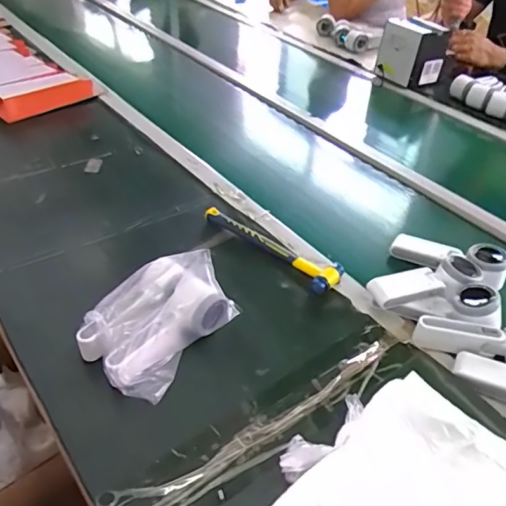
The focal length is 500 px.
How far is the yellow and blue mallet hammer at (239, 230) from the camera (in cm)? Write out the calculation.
Opposite edges: (205, 218), (340, 280)
Real size across the line of sight ≈ 22.9 cm
Size in pixels = √((340 - 205)² + (280 - 218)²) = 149 px
Depth = focal length · real size / size in pixels = 500 · 22.9 / 149 = 76.8 cm
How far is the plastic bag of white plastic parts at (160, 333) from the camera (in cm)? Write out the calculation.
Opposite edges: (212, 260), (105, 375)
Real size across the line of sight ≈ 19.1 cm
Size in pixels = √((212 - 105)² + (375 - 260)²) = 157 px
Depth = focal length · real size / size in pixels = 500 · 19.1 / 157 = 60.8 cm
